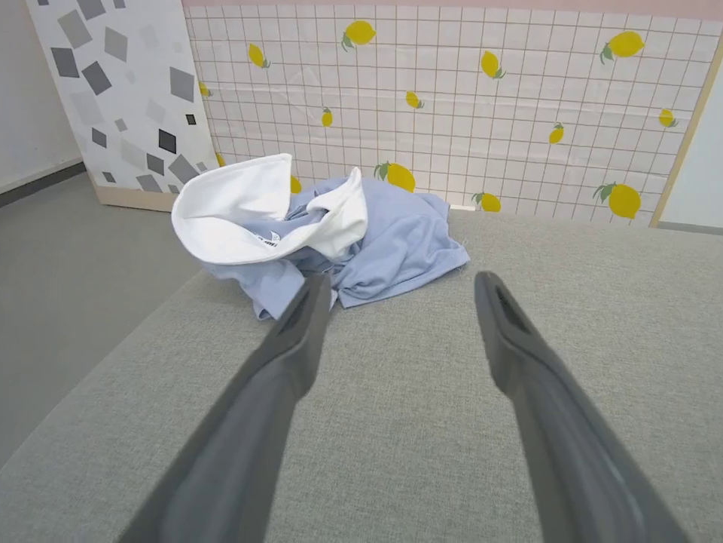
Depth-wise, of the point at <668, 354> and the point at <121, 297>, the nearer is the point at <668, 354>.
Relative to the camera, the point at <378, 259> sits at a depth of 334 millimetres.
The range from the camera to the point at <55, 114> is 1503 millimetres.
Along the camera's viewing axis, the point at <284, 246> is 310 millimetres out.
The range from the camera to the point at <44, 435> is 276 millimetres.
Measured from the camera, the point at <401, 220> is 352 millimetres away.
